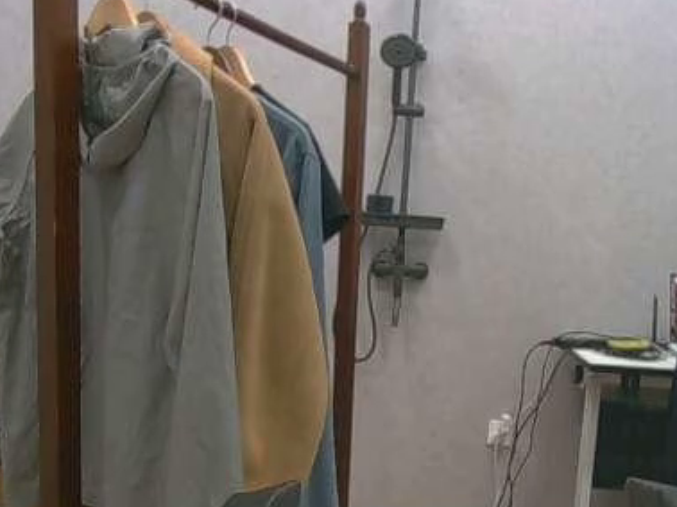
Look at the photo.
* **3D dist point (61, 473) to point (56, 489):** 0.02 m
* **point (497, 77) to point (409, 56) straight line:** 0.34 m
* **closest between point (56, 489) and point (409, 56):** point (56, 489)
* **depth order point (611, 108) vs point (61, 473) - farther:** point (611, 108)
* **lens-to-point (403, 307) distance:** 2.42 m
